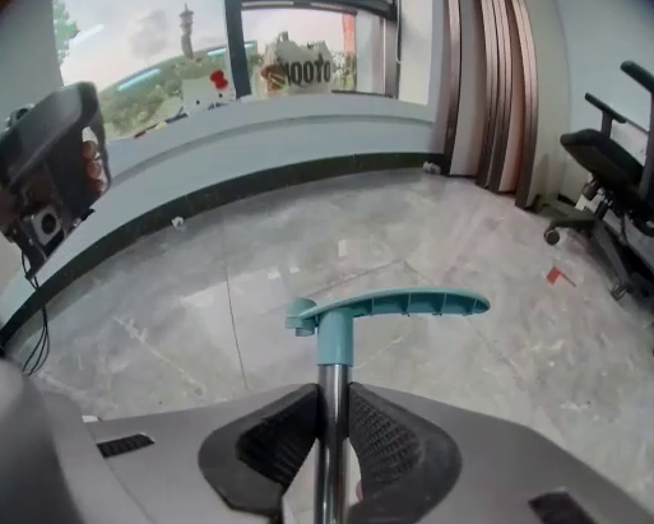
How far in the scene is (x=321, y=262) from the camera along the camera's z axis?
461mm

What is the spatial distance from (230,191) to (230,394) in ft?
2.62

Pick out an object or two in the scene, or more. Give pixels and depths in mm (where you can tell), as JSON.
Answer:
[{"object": "thin metal pole", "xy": [330, 435], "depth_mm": 84}, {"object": "teal crossbar grip", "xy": [393, 306]}]

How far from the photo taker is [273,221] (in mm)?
641

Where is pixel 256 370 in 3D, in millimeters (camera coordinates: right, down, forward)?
(-114, 170, 270)

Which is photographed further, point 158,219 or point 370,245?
point 158,219

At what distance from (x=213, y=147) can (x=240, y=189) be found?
20.7 centimetres

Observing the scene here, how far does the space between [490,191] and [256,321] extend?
4.402ft

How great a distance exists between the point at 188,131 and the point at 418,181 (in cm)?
104.0

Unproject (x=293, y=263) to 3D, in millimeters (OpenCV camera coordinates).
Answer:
(-80, 2, 463)

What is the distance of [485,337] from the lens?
0.28 m

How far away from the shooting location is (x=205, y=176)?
707mm

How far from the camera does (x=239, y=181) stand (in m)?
0.78

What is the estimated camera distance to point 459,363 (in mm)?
250

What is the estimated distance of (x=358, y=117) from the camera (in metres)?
0.83

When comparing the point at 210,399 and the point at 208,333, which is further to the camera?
the point at 208,333

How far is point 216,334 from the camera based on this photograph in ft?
1.06

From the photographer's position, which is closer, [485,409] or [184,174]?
[485,409]
